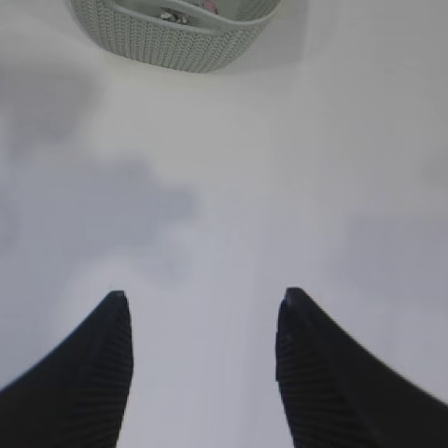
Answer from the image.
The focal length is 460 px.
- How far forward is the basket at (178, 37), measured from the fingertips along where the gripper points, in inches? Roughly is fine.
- ~9 inches.
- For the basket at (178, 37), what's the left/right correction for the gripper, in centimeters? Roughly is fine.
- Left by 1 centimeter.
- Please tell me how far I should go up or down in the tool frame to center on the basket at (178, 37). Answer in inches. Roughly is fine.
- Move 2 inches up.
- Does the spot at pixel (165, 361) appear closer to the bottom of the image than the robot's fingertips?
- Yes.
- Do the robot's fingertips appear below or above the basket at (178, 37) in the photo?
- The robot's fingertips appear below the basket at (178, 37) in the photo.
